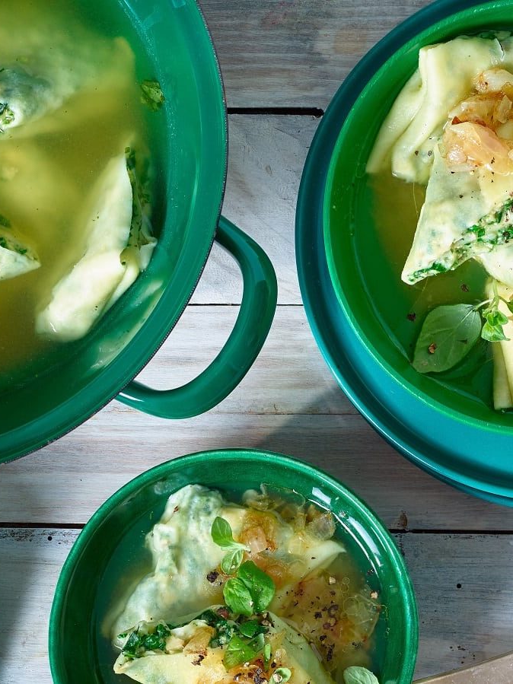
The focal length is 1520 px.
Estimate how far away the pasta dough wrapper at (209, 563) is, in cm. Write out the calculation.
Edge pixels: (113, 626), (344, 548)
Physical span ≈ 11.0 cm
Apparent span = √((344 - 113)² + (626 - 548)²) = 244 px
Distance from the camera = focal length · physical span / apparent span = 1520 · 11.0 / 244 = 68.5 cm
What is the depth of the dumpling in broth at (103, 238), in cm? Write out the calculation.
Edge pixels: (131, 151), (45, 338)
Physical span ≈ 8.6 cm
Apparent span = √((131 - 45)² + (338 - 151)²) = 206 px
Distance from the camera = focal length · physical span / apparent span = 1520 · 8.6 / 206 = 63.5 cm
